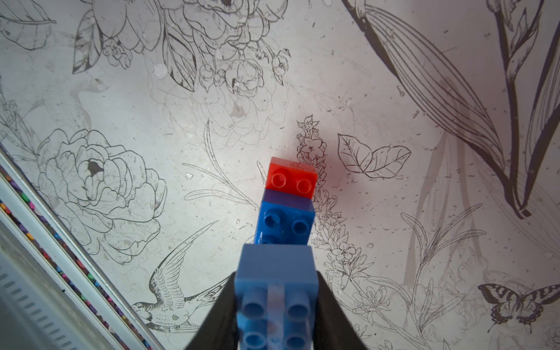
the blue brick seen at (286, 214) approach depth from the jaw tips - 1.1 in
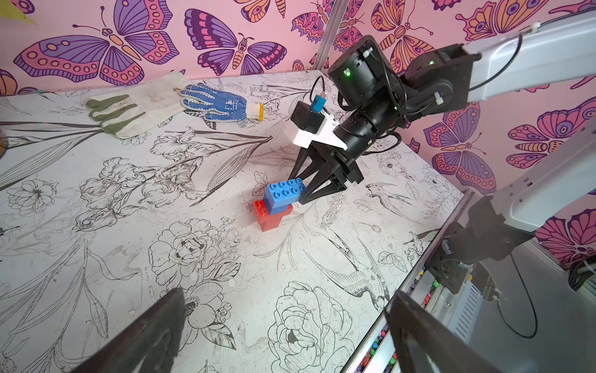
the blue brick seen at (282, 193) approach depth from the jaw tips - 8.9 in
